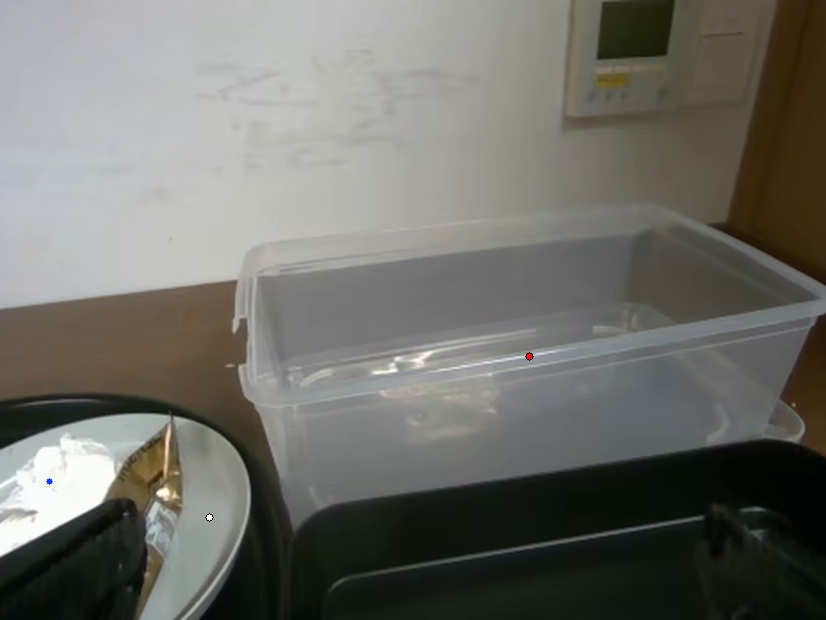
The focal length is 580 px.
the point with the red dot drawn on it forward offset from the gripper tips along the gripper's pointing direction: 174 millimetres
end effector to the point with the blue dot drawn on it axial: 198 millimetres
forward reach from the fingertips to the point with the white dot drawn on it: 163 millimetres
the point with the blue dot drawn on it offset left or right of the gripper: left: 221 millimetres
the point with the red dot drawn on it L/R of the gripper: right
